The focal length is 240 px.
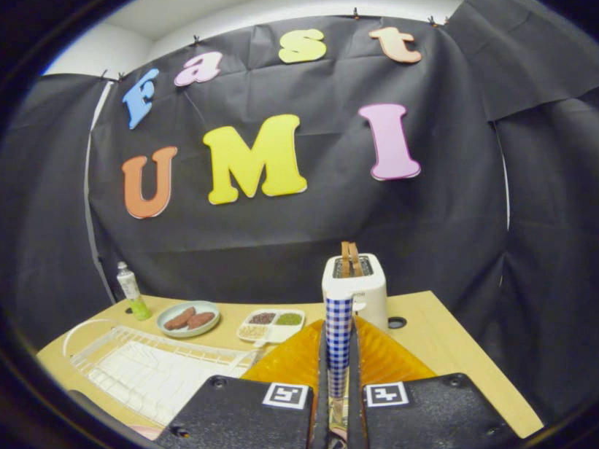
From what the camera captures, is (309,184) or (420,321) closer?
(420,321)

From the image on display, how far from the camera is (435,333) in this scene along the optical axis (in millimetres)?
369

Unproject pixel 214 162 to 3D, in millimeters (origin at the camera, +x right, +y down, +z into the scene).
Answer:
(-301, -245, 756)

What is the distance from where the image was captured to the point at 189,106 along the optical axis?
0.745 m

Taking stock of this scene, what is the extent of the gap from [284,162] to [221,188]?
235 mm

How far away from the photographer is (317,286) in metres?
0.734

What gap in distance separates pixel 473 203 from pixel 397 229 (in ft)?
0.956

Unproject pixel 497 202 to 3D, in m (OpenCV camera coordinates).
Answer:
(0.666, -0.094, 0.586)

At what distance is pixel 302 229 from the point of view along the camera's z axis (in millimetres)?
728

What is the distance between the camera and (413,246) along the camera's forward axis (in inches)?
26.71

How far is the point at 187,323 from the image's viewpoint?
0.538m

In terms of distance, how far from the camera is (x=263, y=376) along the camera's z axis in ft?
0.237

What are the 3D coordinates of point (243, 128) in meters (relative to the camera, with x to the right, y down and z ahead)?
(-0.205, -0.373, 0.730)

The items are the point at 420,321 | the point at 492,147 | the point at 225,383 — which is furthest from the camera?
the point at 492,147

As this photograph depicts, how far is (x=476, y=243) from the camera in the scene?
2.064 feet

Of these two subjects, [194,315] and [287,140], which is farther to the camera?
[287,140]

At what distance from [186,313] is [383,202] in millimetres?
715

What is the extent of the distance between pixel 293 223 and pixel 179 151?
0.546 m

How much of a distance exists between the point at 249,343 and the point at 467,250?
2.414 feet

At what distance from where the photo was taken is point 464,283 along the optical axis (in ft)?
2.129

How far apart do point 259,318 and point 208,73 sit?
104.7 cm

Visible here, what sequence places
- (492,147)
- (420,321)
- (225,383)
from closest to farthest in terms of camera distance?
(225,383) < (420,321) < (492,147)
